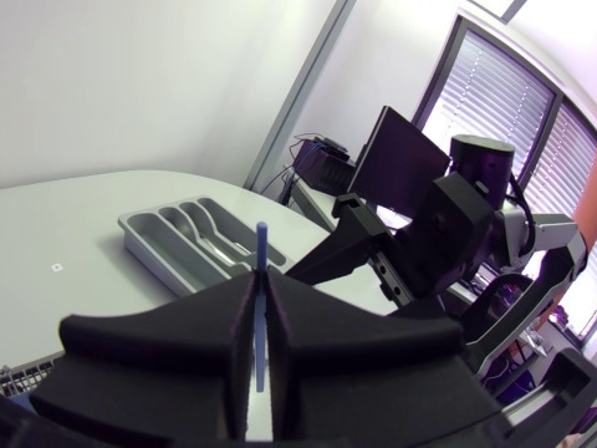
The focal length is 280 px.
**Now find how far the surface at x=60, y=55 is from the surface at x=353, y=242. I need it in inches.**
Around 24.2 inches

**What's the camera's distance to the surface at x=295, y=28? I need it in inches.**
Around 39.6 inches

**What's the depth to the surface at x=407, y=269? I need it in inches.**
Around 7.2 inches

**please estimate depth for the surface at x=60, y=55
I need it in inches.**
Around 12.8 inches

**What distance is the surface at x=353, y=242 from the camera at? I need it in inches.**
Around 7.3 inches

